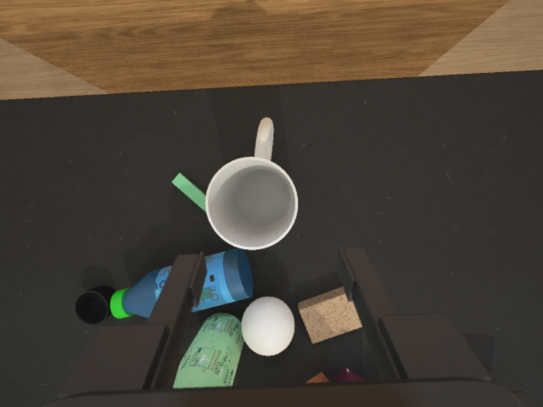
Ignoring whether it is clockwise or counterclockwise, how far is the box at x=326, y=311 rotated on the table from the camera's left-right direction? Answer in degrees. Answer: 22
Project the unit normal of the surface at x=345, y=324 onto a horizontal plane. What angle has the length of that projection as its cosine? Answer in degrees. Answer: 90
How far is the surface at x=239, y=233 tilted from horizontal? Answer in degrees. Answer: 89
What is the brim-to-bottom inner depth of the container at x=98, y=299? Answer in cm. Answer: 1.9
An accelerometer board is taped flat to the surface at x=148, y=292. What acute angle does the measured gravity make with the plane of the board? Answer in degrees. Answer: 65
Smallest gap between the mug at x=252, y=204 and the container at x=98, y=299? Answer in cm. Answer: 18.0
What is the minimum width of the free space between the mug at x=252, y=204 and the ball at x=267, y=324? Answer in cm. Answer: 7.2
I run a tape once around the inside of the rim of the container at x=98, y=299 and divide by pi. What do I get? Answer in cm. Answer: 3.9
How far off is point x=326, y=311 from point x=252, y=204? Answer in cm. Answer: 14.4
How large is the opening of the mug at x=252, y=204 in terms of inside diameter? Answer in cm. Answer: 6.9
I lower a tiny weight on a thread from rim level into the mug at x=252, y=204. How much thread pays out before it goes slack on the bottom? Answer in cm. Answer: 8.8
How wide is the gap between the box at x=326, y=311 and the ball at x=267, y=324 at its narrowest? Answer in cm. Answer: 0.8
